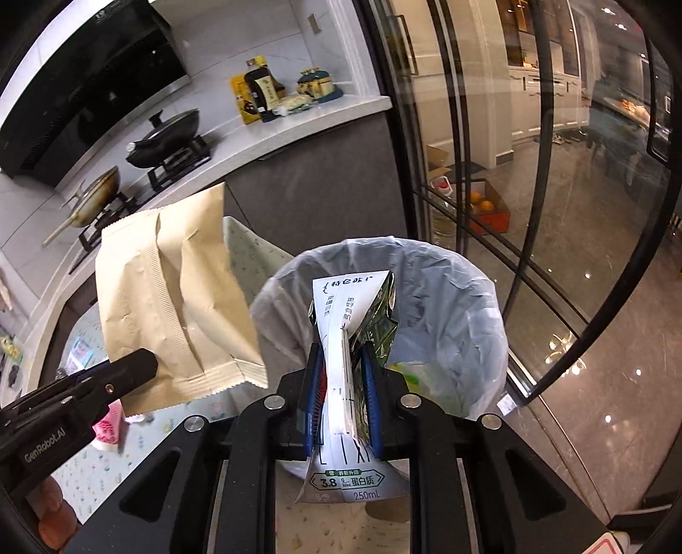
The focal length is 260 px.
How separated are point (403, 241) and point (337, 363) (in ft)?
0.69

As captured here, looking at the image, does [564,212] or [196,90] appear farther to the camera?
[196,90]

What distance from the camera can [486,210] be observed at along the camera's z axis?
1.931 ft

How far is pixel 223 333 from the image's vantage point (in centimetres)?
12.7

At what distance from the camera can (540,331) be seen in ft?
1.86

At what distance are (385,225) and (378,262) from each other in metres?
0.67

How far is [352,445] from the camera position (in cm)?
7.2

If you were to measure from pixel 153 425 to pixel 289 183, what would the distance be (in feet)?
2.22

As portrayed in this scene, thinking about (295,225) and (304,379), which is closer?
(304,379)

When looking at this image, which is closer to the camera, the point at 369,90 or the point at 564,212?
the point at 564,212

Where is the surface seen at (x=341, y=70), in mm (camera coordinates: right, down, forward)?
(-5, -756, 700)

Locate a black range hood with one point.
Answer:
(85,85)

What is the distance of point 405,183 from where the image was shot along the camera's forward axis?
0.85 meters

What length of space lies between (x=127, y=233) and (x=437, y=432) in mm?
182

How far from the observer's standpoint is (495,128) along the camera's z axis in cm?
41.5

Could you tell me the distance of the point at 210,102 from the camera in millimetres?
842

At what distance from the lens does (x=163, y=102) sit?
735mm

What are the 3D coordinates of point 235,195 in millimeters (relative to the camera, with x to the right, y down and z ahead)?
(-301, -256, 670)
